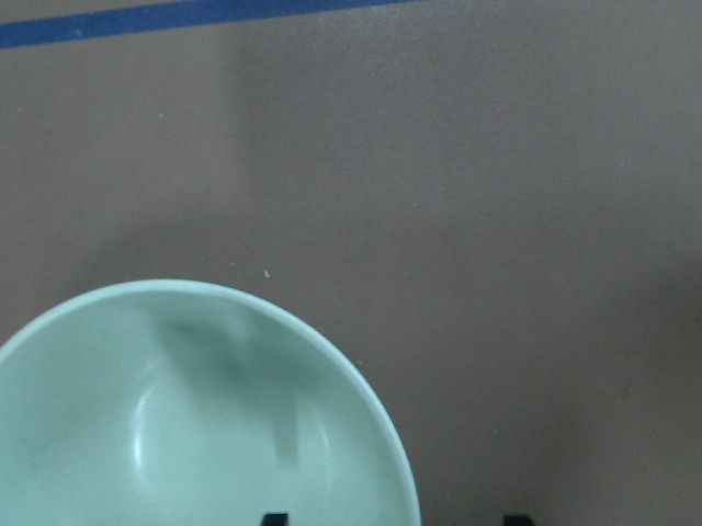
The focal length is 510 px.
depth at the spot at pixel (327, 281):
0.188 meters
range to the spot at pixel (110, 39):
0.194 meters
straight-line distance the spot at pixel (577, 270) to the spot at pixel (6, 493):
0.204 meters
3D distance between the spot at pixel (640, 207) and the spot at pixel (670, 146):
0.024 meters
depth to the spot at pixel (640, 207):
0.178 meters
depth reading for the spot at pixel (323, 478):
0.186 meters
